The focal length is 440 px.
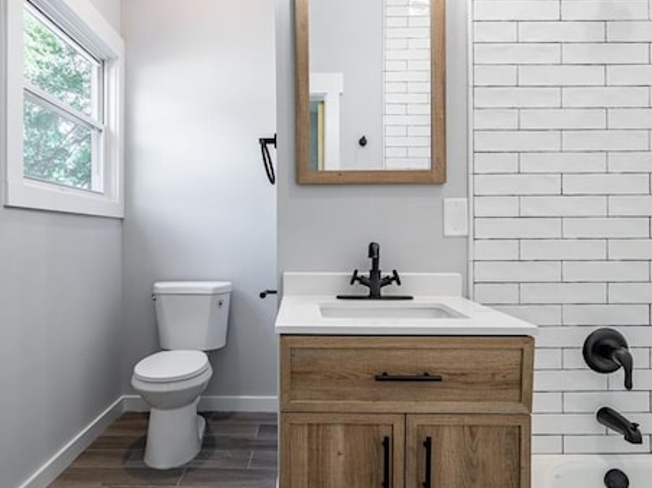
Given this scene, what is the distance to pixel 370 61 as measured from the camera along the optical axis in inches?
61.2

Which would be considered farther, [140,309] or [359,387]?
[140,309]

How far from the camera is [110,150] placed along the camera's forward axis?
96.2 inches

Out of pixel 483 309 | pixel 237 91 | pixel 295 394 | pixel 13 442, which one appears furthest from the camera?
pixel 237 91

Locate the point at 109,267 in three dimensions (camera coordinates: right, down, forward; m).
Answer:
(-1.22, 0.13, 2.38)

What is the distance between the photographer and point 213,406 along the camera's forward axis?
8.47ft

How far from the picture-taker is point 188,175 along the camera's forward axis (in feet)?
8.32

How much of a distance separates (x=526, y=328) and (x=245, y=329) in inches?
71.2

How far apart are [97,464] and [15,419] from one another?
532 mm

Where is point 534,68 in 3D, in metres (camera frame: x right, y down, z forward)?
(0.71, -0.61, 1.55)

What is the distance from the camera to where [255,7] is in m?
2.53

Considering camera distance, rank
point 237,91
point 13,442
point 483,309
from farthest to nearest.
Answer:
point 237,91
point 13,442
point 483,309

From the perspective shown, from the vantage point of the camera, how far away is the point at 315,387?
1092 mm

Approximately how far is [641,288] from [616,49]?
0.82 metres

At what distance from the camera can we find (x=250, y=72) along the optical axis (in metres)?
2.54

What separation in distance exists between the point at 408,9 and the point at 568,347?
130 cm

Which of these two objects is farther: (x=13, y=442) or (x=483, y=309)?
(x=13, y=442)

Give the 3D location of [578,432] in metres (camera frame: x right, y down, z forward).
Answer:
(0.86, 0.64, 1.56)

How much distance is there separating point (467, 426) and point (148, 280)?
2036 mm

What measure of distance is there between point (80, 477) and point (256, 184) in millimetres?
1674

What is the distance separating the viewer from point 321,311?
1.43m

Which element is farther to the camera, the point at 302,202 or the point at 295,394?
the point at 302,202

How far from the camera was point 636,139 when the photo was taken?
5.09 feet
